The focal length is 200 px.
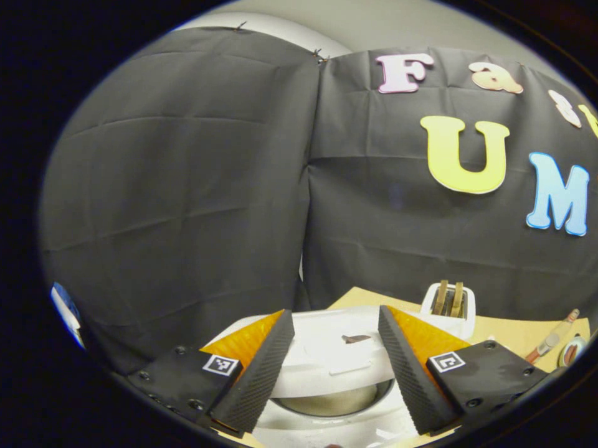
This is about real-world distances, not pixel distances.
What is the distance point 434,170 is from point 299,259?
66.9 cm

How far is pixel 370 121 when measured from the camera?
0.634m

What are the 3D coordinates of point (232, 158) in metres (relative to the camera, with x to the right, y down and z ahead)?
(-0.239, -0.257, 0.636)

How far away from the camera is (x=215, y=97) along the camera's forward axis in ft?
1.750

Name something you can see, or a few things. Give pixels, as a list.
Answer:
- white toaster [449,307]
- pot [331,403]
- rice cooker [331,374]
- wooden desk [511,336]

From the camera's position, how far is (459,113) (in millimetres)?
395

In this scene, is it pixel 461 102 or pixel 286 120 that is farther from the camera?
pixel 286 120

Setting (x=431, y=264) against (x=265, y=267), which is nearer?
(x=431, y=264)

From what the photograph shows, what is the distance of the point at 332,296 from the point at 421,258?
47.9 centimetres

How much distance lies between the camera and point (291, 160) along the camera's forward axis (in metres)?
0.761

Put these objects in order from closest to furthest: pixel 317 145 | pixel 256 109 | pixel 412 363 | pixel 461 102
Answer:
pixel 412 363
pixel 461 102
pixel 256 109
pixel 317 145

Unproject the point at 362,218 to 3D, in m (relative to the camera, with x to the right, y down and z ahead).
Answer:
(0.241, -0.023, 0.723)

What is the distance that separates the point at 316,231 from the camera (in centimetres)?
87.7

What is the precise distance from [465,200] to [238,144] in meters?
0.789

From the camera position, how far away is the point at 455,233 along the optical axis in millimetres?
498

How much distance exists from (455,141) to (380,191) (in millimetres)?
339

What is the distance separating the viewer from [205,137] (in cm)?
56.5

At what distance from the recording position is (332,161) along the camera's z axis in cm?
76.3
